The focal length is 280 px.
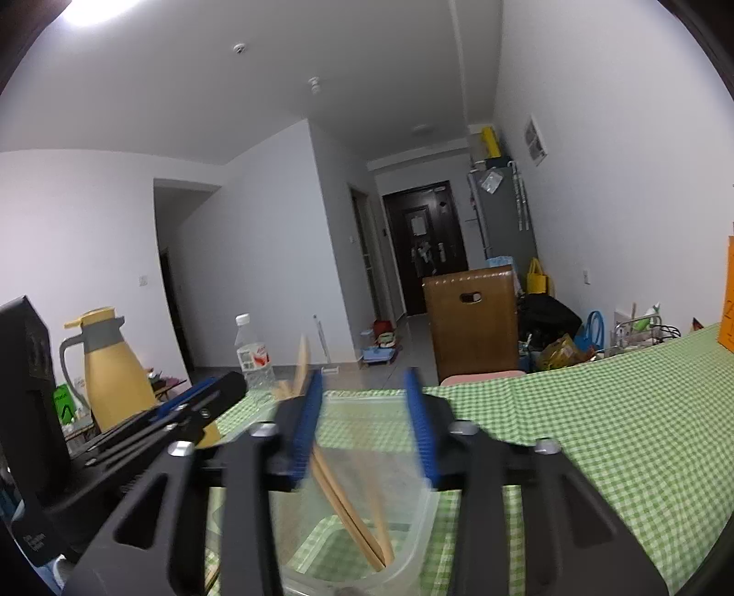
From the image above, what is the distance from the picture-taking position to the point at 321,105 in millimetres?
2328

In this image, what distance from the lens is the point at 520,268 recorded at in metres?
2.578

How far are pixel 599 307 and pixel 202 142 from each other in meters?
3.753

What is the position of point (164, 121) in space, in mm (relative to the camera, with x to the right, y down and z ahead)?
(-1831, -1659, 1669)

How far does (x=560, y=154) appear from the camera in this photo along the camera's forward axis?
1275mm

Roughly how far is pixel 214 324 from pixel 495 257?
350.0cm

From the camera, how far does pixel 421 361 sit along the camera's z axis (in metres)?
2.652

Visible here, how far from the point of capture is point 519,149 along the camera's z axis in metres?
2.108

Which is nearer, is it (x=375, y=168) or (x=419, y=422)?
(x=419, y=422)

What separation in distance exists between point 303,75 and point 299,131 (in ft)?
2.702

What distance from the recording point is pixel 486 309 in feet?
3.555

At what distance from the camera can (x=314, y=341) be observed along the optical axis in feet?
9.666

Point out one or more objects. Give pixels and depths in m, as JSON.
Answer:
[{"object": "green-checked tablecloth", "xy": [597, 413], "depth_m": 0.296}]

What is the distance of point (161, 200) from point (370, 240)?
312.0 cm

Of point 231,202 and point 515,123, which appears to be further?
point 231,202

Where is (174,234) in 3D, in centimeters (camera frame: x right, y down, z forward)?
(-288.6, -103.9, 346.4)

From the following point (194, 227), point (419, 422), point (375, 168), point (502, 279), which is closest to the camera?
point (419, 422)

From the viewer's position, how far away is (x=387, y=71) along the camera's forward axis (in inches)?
74.23
